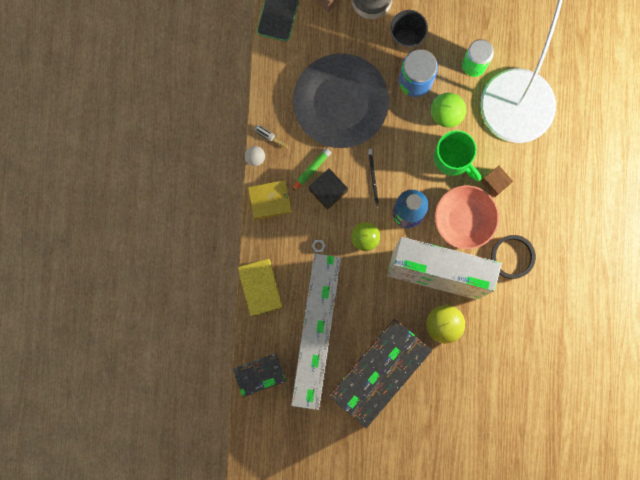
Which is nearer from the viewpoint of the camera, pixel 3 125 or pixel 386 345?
pixel 386 345

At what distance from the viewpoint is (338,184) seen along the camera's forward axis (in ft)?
9.643

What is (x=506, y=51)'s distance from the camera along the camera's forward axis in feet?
9.929

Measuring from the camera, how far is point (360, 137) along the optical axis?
2992 millimetres

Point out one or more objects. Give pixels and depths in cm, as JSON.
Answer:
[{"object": "bottle", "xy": [410, 208], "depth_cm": 279.8}, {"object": "cup", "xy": [408, 30], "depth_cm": 302.7}]

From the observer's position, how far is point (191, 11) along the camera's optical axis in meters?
3.840

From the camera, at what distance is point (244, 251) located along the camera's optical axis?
298.5 centimetres

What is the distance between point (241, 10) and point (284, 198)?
1034 millimetres

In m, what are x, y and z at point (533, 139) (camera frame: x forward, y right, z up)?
(2.998, 0.456, 0.215)

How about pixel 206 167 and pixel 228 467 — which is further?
pixel 206 167

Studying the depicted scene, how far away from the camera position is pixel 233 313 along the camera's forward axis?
376.1 centimetres

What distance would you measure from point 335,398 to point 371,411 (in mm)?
78

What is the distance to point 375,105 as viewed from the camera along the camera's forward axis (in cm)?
300.5

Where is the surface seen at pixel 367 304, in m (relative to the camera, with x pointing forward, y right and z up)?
(2.974, 0.101, -0.137)

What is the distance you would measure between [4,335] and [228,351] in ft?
1.971

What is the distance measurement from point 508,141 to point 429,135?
0.554 ft

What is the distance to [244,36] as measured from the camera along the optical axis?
3.833 m
